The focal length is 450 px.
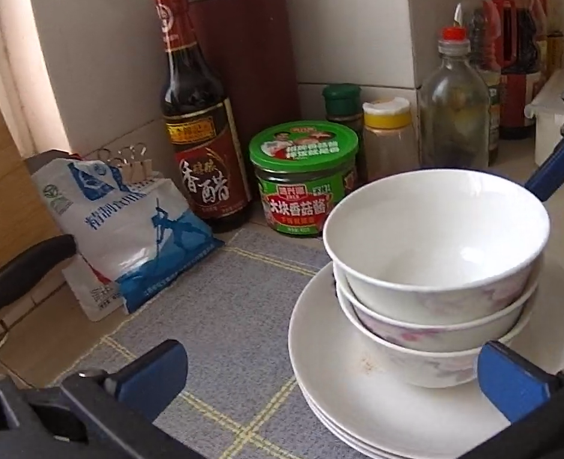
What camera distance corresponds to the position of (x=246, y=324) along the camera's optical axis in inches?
13.25

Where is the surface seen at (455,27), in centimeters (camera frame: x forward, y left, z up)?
(34.7, -14.9, 18.0)

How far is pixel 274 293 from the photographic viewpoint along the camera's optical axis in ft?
1.188

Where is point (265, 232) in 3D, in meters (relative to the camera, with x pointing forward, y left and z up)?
(0.448, 0.017, -0.003)

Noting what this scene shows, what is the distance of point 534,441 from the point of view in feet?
0.205

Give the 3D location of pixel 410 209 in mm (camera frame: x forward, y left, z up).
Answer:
(250, -73, 12)

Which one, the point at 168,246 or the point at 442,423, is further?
the point at 168,246

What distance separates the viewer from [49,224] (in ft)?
1.153

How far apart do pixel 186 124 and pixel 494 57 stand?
0.337 metres

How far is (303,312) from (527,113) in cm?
35.3

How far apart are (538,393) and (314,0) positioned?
46.5 centimetres

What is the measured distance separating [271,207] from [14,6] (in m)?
0.348

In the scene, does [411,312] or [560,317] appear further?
[560,317]

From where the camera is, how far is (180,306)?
1.202ft

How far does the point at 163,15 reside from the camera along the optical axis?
1.197ft

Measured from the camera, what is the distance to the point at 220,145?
0.417 meters

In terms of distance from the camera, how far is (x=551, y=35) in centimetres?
58.2

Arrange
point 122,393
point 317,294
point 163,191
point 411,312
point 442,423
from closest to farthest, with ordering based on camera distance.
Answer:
1. point 122,393
2. point 411,312
3. point 442,423
4. point 317,294
5. point 163,191

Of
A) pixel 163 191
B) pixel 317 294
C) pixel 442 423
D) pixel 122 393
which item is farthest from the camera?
pixel 163 191

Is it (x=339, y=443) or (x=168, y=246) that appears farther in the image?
(x=168, y=246)

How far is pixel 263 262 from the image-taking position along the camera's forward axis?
401 millimetres

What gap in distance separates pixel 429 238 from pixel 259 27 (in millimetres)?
302

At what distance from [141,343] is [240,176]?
19.3cm
